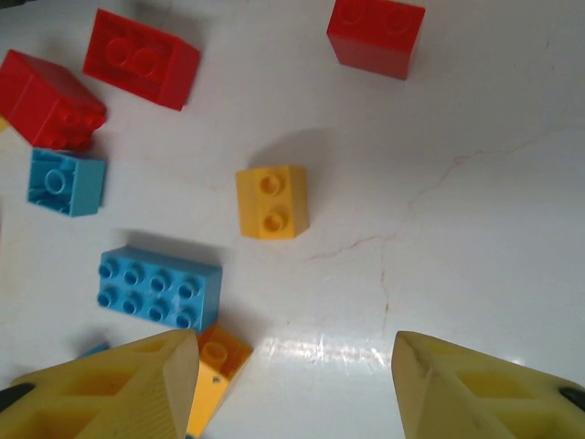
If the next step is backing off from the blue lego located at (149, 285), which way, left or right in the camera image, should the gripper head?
Right
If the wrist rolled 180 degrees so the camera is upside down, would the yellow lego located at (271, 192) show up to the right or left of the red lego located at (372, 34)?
Right
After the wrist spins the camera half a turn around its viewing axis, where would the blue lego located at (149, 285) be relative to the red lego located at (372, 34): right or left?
Right
